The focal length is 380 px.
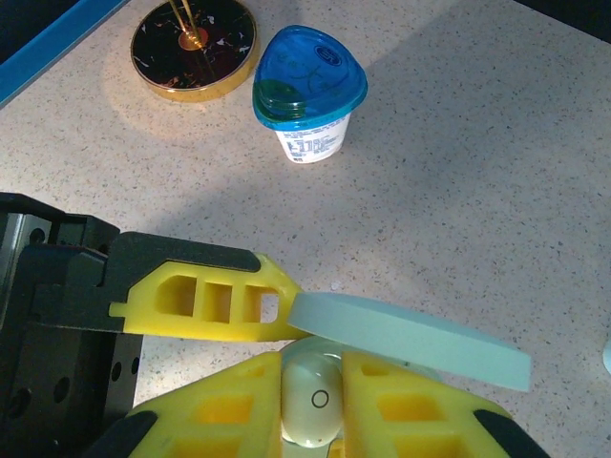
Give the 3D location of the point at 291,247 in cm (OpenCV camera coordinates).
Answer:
(-1.5, 1.5, 37.3)

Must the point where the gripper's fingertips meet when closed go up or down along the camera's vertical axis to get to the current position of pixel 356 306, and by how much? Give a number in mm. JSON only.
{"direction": "up", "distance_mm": 20}

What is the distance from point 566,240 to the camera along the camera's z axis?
0.356 meters

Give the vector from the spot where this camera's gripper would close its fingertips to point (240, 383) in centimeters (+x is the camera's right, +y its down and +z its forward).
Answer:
(-1.5, -0.5, -2.0)

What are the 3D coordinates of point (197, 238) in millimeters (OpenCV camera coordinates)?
(-113, 5, 384)

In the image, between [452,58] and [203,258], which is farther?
[452,58]

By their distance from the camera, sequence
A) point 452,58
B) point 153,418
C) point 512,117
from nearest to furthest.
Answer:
point 153,418, point 512,117, point 452,58

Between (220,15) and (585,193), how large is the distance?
17.93 inches

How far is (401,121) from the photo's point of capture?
1.351ft

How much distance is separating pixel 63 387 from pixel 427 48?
47.9cm

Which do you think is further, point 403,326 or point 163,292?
point 163,292

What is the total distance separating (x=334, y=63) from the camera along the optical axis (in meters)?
0.316

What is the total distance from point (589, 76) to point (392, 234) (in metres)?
0.294

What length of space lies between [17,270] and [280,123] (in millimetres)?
244

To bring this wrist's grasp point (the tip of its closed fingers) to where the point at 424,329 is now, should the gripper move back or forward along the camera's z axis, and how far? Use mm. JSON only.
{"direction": "back", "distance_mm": 19}

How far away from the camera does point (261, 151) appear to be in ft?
1.352

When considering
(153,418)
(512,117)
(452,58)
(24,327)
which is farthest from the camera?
(452,58)

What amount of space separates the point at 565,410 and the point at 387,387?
0.335 m

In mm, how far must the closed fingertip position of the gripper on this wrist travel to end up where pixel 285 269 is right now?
274

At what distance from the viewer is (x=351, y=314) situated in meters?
0.075

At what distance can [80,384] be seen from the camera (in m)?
0.111

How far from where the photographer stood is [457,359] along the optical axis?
7.4 centimetres

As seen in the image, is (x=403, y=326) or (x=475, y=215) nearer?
(x=403, y=326)

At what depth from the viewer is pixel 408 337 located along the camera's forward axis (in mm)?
74

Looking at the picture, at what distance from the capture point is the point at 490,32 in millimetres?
444

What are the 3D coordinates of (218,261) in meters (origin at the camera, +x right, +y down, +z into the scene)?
(-0.024, 0.008, 0.102)

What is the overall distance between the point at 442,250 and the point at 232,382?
0.323m
